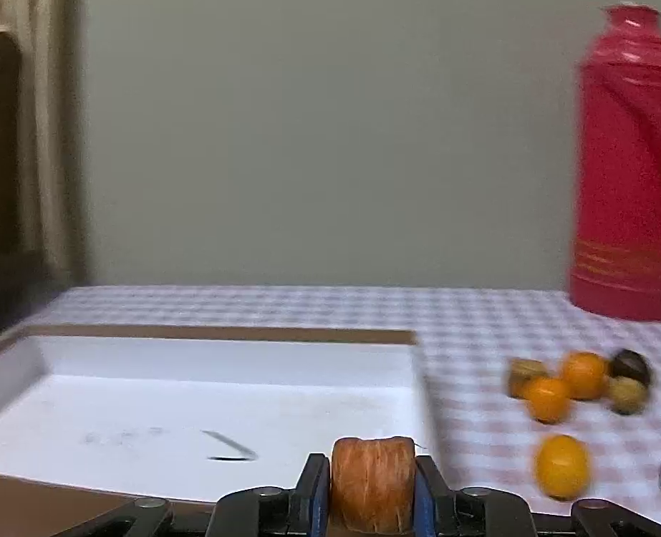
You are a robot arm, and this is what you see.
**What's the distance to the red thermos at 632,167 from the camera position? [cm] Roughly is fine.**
49 centimeters.

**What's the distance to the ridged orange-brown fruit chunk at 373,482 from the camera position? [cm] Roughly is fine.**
13 centimeters.

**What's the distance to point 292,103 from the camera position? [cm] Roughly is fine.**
68 centimeters.

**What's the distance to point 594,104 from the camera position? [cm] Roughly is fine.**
52 centimeters.

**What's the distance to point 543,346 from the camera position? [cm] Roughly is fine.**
46 centimeters.

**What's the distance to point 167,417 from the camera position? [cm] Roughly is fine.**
34 centimeters.

